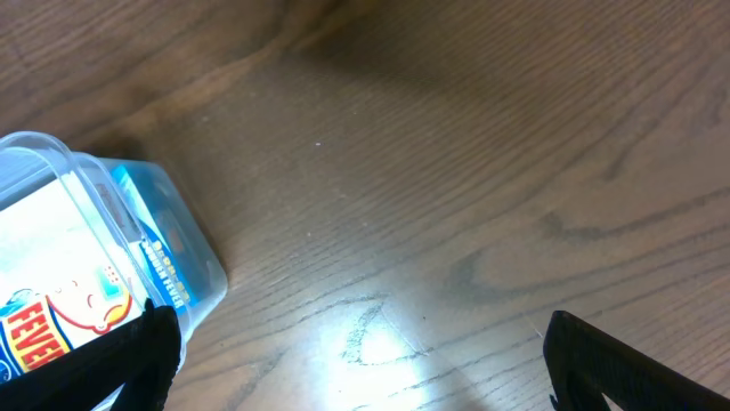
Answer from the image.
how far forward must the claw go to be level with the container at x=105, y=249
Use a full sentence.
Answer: Looking down the gripper's axis, the fingertips are behind the container at x=105, y=249 by 3.7 inches.
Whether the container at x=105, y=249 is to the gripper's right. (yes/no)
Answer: No
